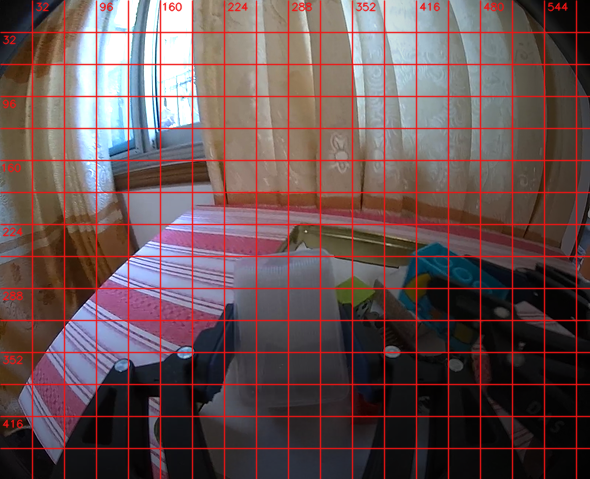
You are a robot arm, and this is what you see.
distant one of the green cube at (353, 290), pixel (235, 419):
the green cube at (353, 290)
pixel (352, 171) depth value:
41 centimeters
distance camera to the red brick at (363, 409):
12 centimeters
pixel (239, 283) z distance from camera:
11 centimeters
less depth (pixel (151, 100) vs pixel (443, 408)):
pixel (443, 408)
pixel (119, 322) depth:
21 centimeters
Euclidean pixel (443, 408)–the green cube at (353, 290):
16 centimeters
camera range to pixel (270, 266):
12 centimeters
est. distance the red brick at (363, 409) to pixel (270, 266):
12 centimeters
